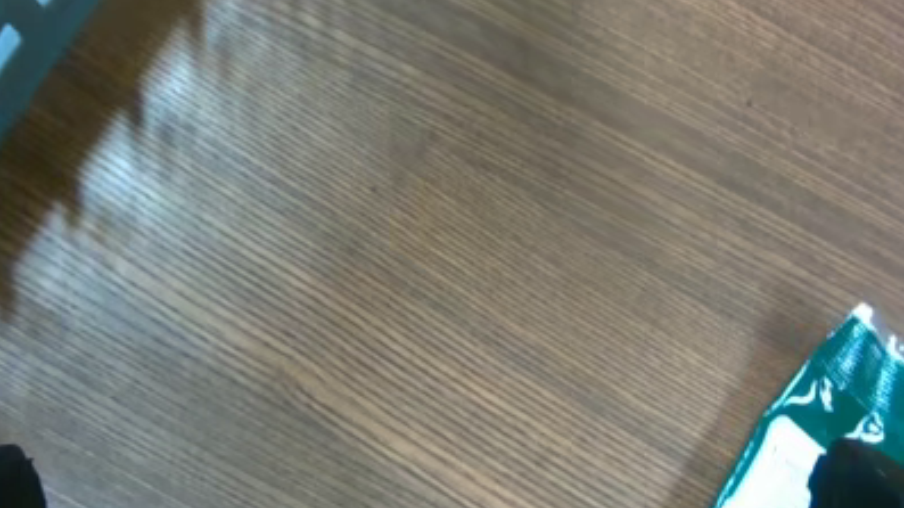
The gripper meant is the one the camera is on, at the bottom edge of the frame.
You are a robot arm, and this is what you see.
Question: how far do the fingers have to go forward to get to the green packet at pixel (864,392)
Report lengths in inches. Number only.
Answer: 5.0

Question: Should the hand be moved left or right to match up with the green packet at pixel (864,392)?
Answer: right

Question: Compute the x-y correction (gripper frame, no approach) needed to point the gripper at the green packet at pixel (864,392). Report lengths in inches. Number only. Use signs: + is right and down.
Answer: [5.8, 3.5]

